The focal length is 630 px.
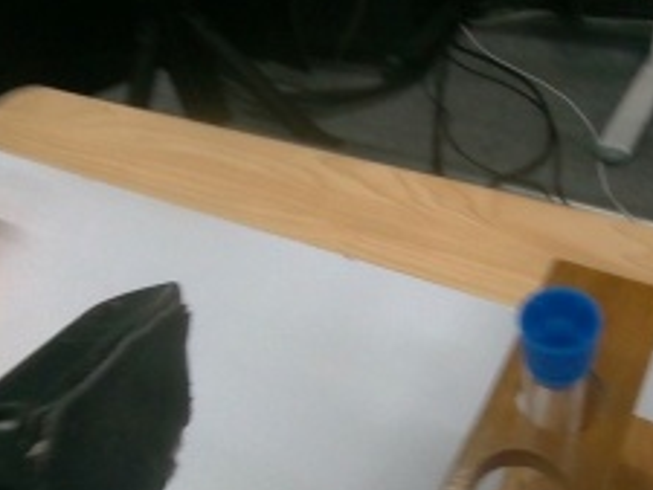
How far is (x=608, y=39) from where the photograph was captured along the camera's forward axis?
5.361 ft

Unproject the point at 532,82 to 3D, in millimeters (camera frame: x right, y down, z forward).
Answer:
(518, -407, 1557)

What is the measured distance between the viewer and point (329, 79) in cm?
161.2

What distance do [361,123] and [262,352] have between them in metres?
1.33

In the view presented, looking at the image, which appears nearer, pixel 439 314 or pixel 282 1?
pixel 439 314

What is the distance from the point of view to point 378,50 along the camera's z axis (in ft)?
5.00

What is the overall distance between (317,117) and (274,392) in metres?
1.38

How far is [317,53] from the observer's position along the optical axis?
58.99 inches

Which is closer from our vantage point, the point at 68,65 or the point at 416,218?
the point at 416,218

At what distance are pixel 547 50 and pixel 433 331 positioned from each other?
157.5 centimetres

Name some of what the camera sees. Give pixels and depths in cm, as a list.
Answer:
- blue-capped tube (558,355): 11.6 cm

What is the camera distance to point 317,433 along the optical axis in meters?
0.26

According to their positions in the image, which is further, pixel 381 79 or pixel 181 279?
pixel 381 79

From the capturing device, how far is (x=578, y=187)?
1263 mm

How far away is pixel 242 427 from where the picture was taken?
0.27 metres

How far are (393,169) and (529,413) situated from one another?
0.900 feet

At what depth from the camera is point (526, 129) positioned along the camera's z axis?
1429 mm

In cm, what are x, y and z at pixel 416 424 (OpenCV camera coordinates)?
(3.7, 7.3, 24.9)
